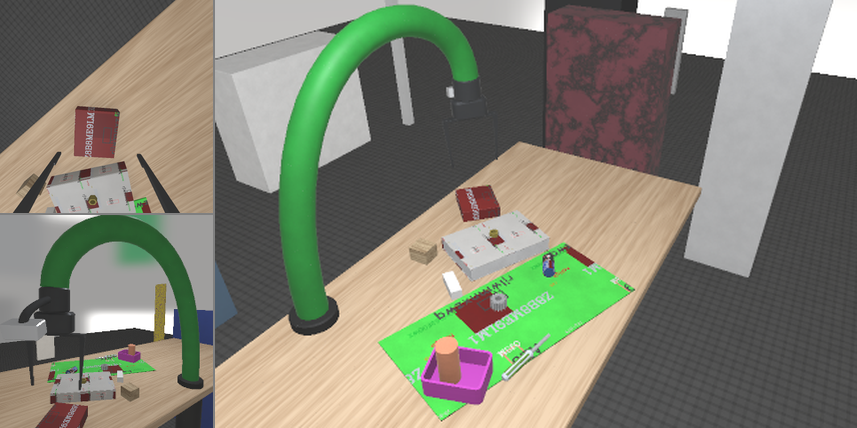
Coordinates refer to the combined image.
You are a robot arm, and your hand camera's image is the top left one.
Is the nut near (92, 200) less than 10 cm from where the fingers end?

no

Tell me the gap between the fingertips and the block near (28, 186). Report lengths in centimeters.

24.4 cm

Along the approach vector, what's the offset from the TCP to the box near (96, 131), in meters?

0.089 m

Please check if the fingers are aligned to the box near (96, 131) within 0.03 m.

yes

